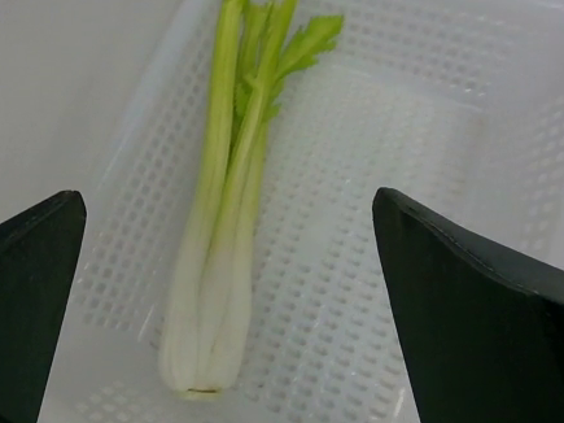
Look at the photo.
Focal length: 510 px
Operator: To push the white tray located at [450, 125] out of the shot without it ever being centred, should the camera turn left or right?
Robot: Left.
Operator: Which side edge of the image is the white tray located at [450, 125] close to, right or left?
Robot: Right.
